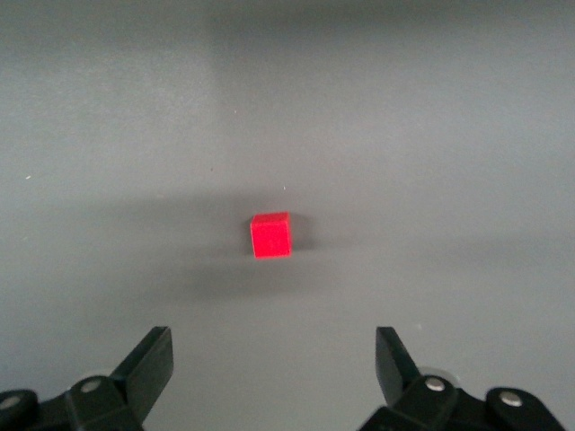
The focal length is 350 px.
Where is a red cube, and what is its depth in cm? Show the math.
Pixel: (270, 228)
Endpoints: (269, 214), (272, 257)
Size in pixels = √((272 - 269)² + (257 - 214)²) = 43 px
Real size ≈ 4.3 cm
Depth = focal length · real size / size in pixels = 350 · 4.3 / 43 = 35.0 cm
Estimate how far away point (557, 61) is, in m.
0.318
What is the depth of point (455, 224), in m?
0.361
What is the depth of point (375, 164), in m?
0.347
